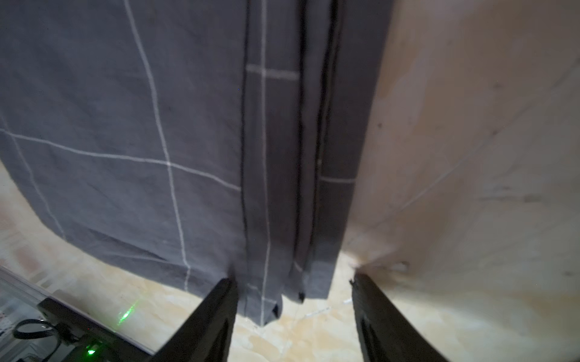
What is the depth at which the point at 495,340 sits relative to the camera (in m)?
0.086

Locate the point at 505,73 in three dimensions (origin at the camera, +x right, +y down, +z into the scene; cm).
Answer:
(5.5, -2.5, 5.1)

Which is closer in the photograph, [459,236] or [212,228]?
[459,236]

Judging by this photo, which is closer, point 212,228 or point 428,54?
point 428,54

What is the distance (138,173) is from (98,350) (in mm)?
285

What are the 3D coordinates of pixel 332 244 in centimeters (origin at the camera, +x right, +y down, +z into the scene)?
(1.8, 2.5, 8.5)

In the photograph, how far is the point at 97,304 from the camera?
0.217 meters

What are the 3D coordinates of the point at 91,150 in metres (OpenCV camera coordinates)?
(-0.080, -0.011, 0.082)

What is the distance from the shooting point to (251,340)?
0.150 m

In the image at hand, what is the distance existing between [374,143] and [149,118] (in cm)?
7.8

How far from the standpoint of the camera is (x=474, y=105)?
5.6cm

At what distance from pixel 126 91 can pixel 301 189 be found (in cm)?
6.7

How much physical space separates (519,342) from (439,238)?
0.189 feet

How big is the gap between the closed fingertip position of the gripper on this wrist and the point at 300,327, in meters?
0.045

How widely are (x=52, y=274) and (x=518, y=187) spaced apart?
37.3 cm

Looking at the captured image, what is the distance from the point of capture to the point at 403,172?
6.9 centimetres

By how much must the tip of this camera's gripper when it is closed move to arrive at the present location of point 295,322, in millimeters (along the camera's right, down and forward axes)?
(3, 31, 29)

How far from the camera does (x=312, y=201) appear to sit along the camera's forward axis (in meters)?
0.077

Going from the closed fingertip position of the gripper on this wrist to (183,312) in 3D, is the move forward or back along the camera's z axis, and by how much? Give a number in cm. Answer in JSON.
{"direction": "forward", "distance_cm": 6.8}

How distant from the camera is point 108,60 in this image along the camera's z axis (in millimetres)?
65

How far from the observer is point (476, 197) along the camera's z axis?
0.065 m

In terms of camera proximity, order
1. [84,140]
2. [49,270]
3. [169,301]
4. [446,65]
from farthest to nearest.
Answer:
1. [49,270]
2. [169,301]
3. [84,140]
4. [446,65]

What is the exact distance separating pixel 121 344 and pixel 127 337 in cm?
1.6

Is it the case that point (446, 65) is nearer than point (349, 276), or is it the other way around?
point (446, 65)

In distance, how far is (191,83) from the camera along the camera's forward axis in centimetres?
6.3

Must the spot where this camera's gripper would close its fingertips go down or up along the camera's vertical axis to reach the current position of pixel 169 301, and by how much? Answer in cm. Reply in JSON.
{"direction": "down", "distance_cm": 4.1}

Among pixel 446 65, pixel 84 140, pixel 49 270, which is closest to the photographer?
pixel 446 65
